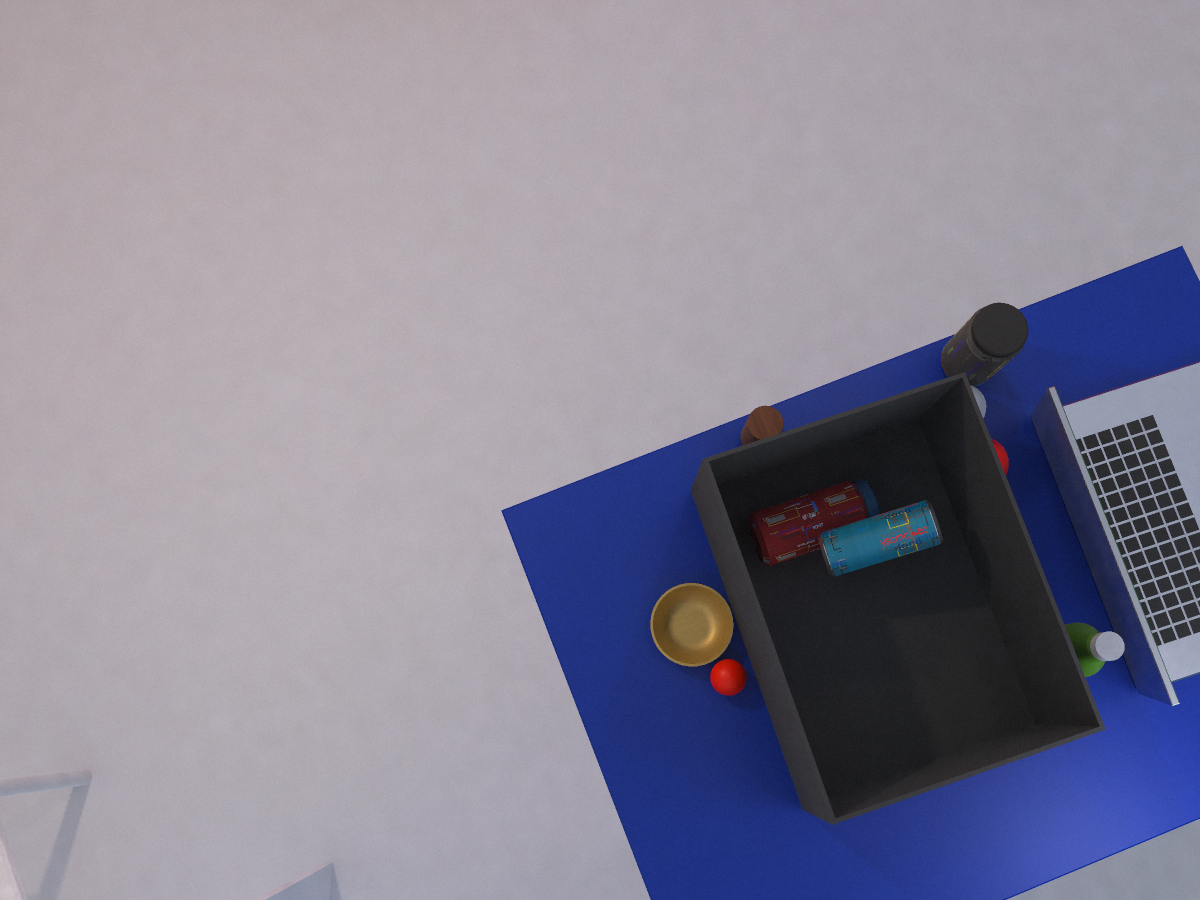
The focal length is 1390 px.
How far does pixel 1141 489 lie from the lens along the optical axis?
5.541ft

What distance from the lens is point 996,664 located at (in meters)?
1.661

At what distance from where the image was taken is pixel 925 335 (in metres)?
2.638

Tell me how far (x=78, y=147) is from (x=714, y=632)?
1.757 m

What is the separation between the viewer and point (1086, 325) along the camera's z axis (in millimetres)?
1741

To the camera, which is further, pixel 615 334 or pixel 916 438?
pixel 615 334

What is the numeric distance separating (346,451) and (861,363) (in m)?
0.983

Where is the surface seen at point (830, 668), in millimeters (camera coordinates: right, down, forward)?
(275, 261, 1661)

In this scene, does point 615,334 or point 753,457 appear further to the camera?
point 615,334

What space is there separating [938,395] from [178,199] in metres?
1.693

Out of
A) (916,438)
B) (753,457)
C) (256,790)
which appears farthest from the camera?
(256,790)

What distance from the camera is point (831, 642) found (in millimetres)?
1666

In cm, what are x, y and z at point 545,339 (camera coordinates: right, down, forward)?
(-10.3, -21.0, 264.0)

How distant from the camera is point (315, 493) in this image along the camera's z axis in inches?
101.84

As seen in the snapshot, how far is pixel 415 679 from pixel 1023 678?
1.226 meters

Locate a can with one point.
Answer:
(880, 538)

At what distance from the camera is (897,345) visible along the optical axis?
103.74 inches

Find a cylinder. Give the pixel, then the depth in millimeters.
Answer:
[761, 424], 1629 millimeters

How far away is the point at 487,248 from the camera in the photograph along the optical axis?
267.3 cm
